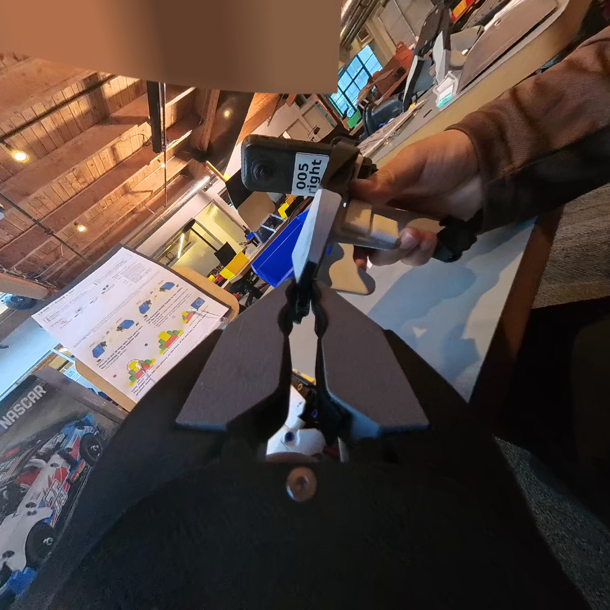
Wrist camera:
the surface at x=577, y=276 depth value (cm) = 84.8
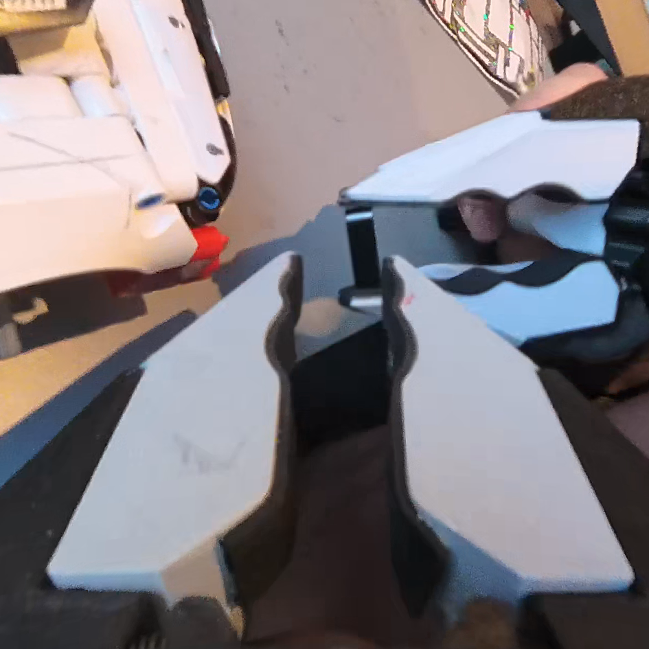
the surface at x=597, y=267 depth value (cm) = 18.3
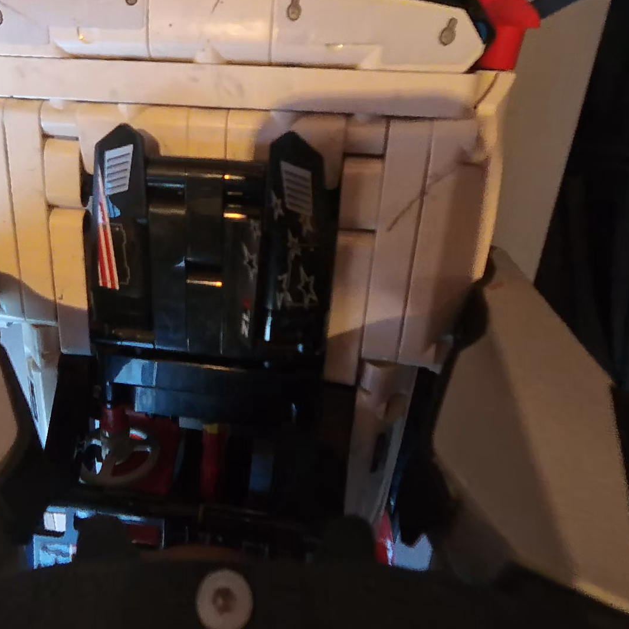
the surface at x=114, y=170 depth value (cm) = 8.9
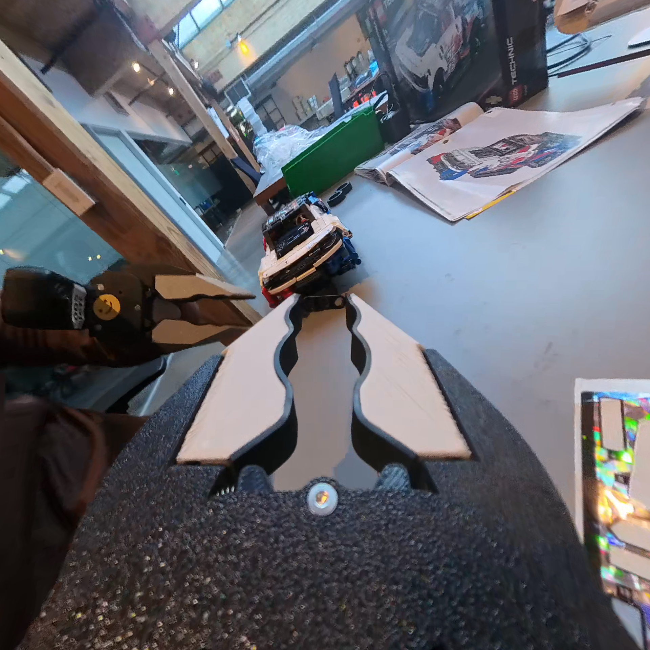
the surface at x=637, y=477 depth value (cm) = 10.6
